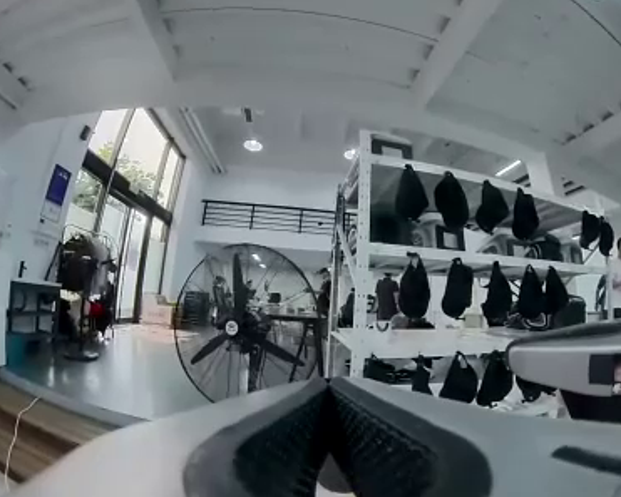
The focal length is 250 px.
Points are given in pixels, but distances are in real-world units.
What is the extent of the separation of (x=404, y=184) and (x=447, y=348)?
765 mm

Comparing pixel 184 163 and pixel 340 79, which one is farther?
pixel 184 163

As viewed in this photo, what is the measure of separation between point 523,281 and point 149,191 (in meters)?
6.449

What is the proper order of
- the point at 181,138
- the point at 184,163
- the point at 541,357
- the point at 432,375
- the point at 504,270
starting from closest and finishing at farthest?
1. the point at 541,357
2. the point at 432,375
3. the point at 504,270
4. the point at 181,138
5. the point at 184,163

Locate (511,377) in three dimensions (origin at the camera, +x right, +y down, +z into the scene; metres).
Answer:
(0.913, 0.590, 0.886)

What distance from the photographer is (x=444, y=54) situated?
1352 mm

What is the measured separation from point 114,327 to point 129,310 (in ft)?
1.893

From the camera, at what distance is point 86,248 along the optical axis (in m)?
2.629

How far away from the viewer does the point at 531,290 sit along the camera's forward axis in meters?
1.029

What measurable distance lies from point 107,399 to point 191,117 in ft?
18.809

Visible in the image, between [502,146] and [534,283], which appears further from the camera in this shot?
[502,146]

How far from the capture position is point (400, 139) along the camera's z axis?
1.292 meters

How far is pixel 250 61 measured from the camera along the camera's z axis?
1.712 metres

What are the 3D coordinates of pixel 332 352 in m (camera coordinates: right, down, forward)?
(0.132, 0.646, 1.496)

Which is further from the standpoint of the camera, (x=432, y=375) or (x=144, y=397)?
(x=144, y=397)

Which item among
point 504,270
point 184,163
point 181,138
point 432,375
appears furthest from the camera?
point 184,163

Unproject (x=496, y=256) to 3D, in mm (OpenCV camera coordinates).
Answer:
(915, 38, 1073)

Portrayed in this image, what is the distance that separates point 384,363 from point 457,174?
97.0cm

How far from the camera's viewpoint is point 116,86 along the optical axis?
1699 mm

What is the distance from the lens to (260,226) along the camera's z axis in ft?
23.838

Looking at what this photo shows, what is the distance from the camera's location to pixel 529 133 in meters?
1.892

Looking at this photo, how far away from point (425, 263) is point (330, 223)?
6.294m

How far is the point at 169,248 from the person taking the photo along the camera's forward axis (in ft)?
19.974
